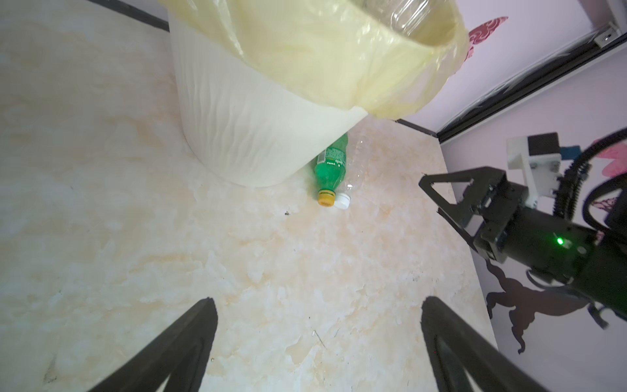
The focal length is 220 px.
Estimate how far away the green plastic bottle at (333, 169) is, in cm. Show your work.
Real span ≈ 5.7 cm
Opposite edges: (314, 168), (345, 170)
Span in pixels = √((345 - 314)² + (170 - 168)²) = 31 px
Distance from the camera = focal length · real span / span in pixels = 220 · 5.7 / 31 = 40.5 cm
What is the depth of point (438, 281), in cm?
52.3
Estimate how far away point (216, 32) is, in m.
0.138
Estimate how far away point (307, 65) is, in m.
0.138
